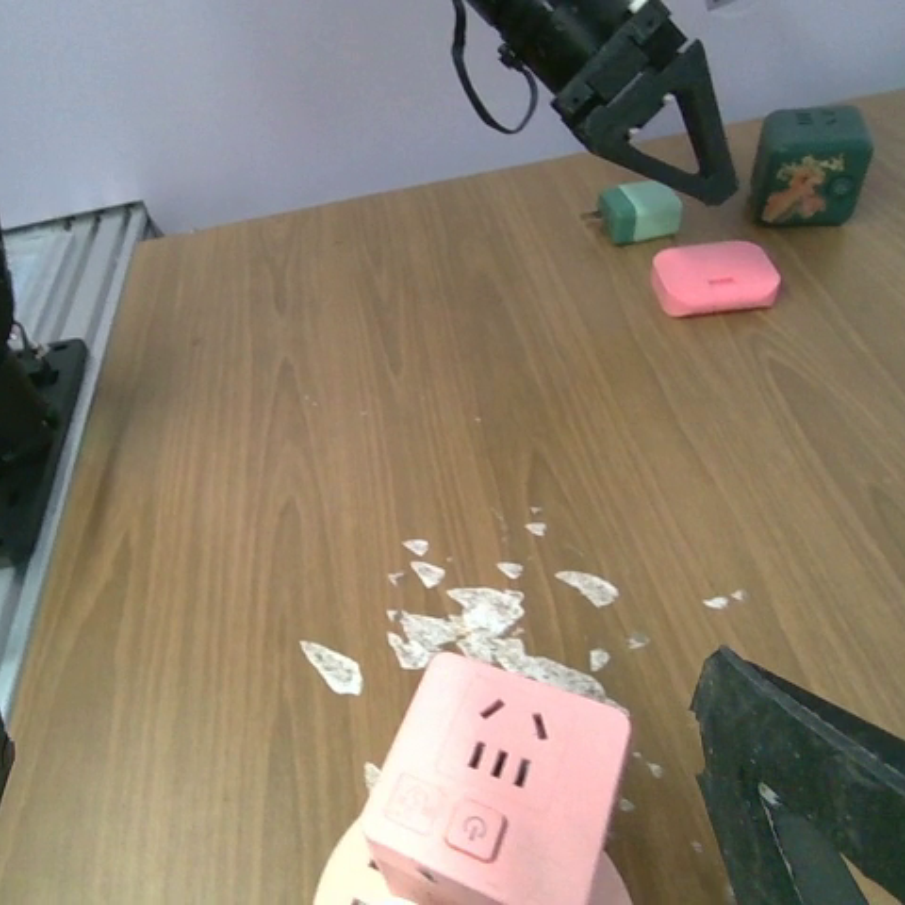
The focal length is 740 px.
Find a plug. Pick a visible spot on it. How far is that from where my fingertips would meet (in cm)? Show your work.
Where the fingertips would meet: at (349, 709), depth ≈ 9.6 cm
Plug: at (487, 811), depth ≈ 18.9 cm
Ahead = object depth - fingertip depth = 18.9 - 9.6 = 9.3 cm
Right of the fingertips ≈ 3.6 cm
Down from the fingertips ≈ 5.9 cm
Distance = sqrt(ahead^2 + right^2 + down^2) = sqrt(9.3^2 + 3.6^2 + 5.9^2) = 11.6 cm
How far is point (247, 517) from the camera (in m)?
0.397
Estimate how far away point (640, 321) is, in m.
0.452
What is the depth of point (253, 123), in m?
0.639
